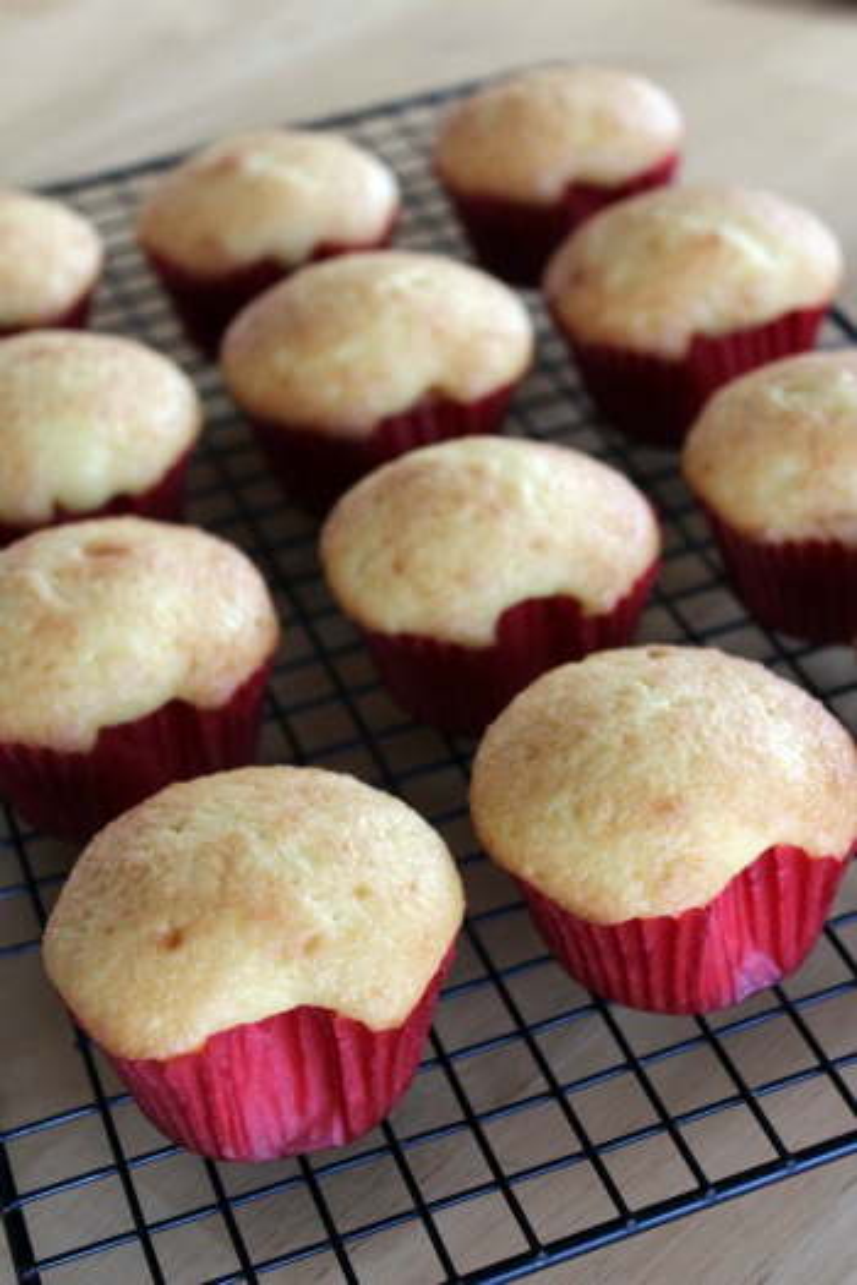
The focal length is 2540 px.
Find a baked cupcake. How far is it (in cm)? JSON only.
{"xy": [260, 958], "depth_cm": 43.5}
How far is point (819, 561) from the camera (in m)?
0.541
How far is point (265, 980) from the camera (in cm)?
43.4
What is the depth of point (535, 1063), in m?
0.470
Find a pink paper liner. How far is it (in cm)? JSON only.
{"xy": [282, 1083], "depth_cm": 44.4}
